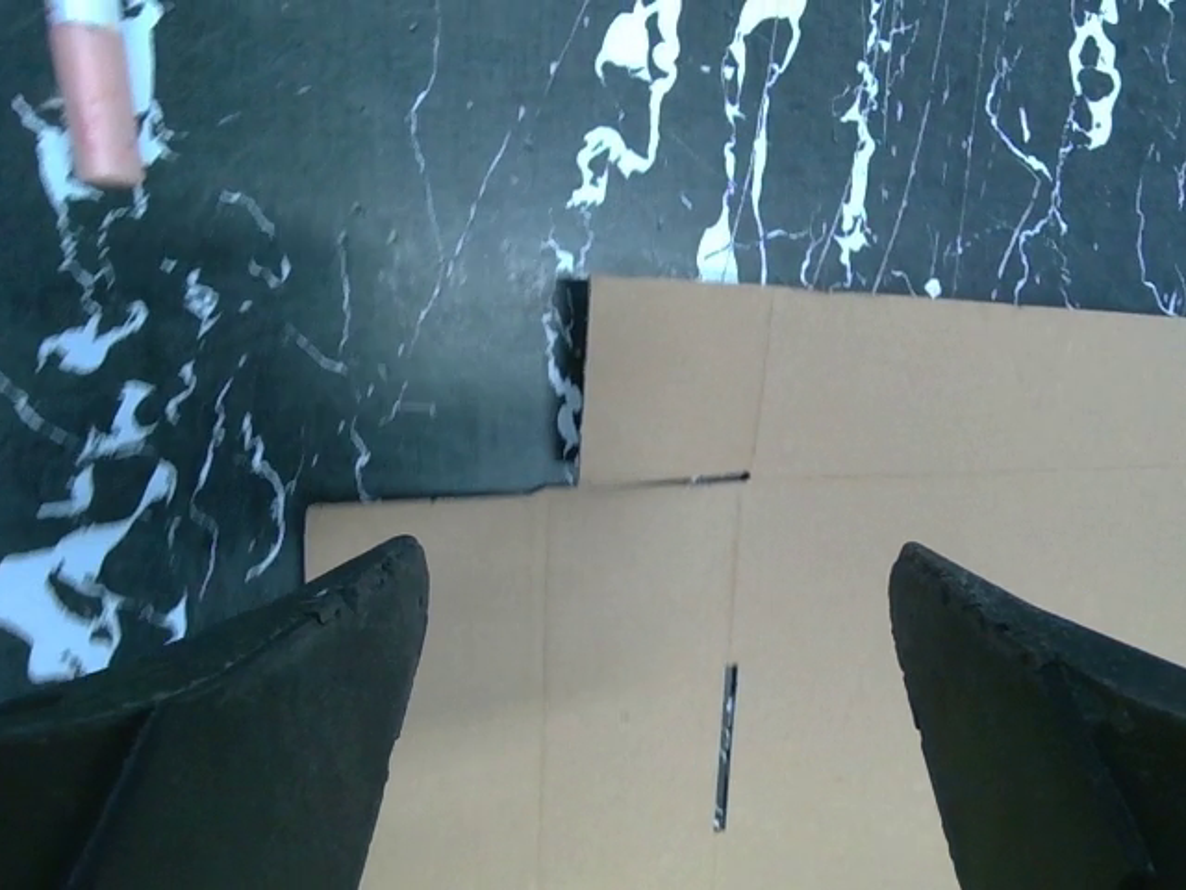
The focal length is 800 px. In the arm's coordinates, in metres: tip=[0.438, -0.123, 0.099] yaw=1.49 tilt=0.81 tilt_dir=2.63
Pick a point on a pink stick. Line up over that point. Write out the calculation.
Pink stick: at (91, 93)
Spot straight below the gripper: (541, 472)
Error right in the image: about -0.095 m
Error up in the image: about 0.088 m
Image right, in the arm's axes = (cos(yaw), sin(yaw)) = (cos(1.49), sin(1.49)) = (0.081, 0.997)
Image up, in the arm's axes = (-sin(yaw), cos(yaw)) = (-0.997, 0.081)
Move = error right * image right + error up * image up = -0.095 * (0.081, 0.997) + 0.088 * (-0.997, 0.081) = (-0.095, -0.088) m
Goal = tip + move = (0.438, -0.123) + (-0.095, -0.088) = (0.343, -0.211) m
Distance to move = sqrt((-0.095)^2 + (-0.088)^2) = 0.129 m
Lined up before the move (within 0.02 m)? 0.129 >= 0.02, so no
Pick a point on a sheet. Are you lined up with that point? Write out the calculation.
Sheet: at (934, 501)
Spot straight below the gripper: (541, 472)
Error right in the image: about 0.139 m
Error up in the image: about -0.020 m
Image right, in the arm's axes = (cos(yaw), sin(yaw)) = (cos(1.49), sin(1.49)) = (0.081, 0.997)
Image up, in the arm's axes = (-sin(yaw), cos(yaw)) = (-0.997, 0.081)
Move = error right * image right + error up * image up = 0.139 * (0.081, 0.997) + (-0.020) * (-0.997, 0.081) = (0.031, 0.137) m
Goal = tip + move = (0.438, -0.123) + (0.031, 0.137) = (0.469, 0.014) m
Distance to move = sqrt(0.031^2 + 0.137^2) = 0.140 m
Lined up (within 0.02 m)? 0.140 >= 0.02, so no
